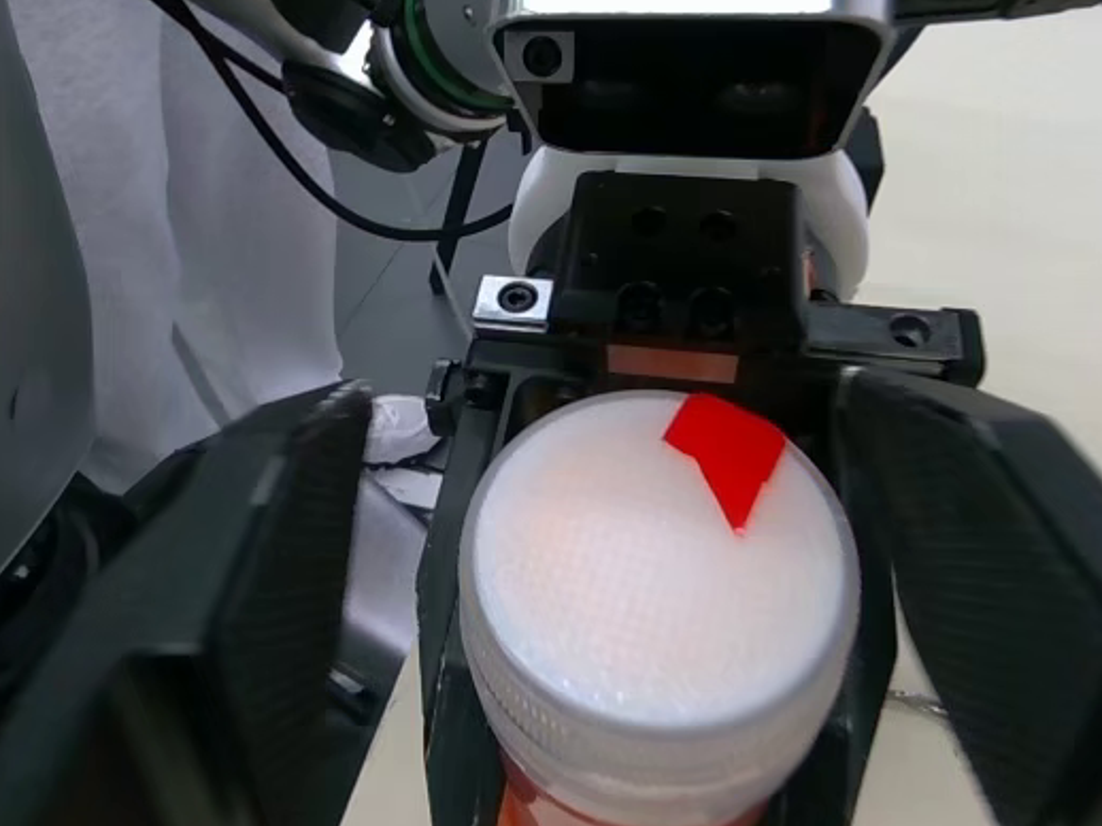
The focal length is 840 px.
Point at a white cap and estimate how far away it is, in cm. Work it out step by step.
Location: (660, 650)
Edge pixels: (467, 527), (832, 696)
Size in pixels = √((832 − 467)² + (696 − 527)²) = 402 px
Physical size ≈ 3.6 cm
Distance = focal length × physical size ÷ size in pixels = 840 × 3.6 ÷ 402 = 7.5 cm
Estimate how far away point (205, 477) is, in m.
0.073
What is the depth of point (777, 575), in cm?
7.6
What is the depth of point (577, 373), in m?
0.119
